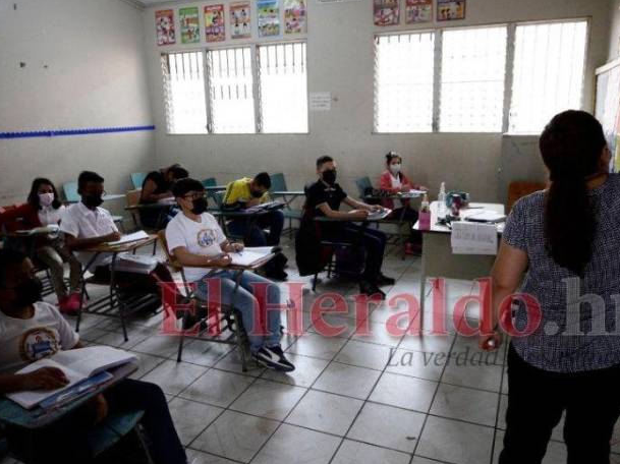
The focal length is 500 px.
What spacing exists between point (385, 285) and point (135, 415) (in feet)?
9.86

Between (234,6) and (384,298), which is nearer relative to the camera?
(384,298)

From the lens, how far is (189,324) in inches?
144

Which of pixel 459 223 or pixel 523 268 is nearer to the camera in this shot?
pixel 523 268

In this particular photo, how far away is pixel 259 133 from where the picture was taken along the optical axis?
22.9 feet

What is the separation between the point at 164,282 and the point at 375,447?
7.35 feet

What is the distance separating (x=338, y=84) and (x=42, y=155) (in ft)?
12.0

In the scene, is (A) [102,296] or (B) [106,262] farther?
(A) [102,296]

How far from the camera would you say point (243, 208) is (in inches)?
185

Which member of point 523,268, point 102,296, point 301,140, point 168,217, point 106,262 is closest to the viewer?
point 523,268

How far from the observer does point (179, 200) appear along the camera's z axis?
3201 millimetres

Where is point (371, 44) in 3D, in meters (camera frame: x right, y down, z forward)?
(0.75, -2.29, 6.20)

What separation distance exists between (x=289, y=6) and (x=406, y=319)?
14.9ft

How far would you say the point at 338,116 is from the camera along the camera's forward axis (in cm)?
650

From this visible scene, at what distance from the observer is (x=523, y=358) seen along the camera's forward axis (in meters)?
1.46

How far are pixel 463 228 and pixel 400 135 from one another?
3352 millimetres

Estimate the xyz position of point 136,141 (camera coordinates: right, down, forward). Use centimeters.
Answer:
(-250, -129, 728)

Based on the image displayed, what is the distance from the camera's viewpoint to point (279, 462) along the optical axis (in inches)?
87.7

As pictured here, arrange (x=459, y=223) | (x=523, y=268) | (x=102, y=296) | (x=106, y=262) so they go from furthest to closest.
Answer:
(x=102, y=296) > (x=106, y=262) > (x=459, y=223) > (x=523, y=268)

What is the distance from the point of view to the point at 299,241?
170 inches

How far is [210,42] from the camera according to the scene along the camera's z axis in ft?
23.0

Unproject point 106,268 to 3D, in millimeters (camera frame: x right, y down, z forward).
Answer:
(-1582, 287, 3875)

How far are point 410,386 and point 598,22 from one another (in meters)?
4.65
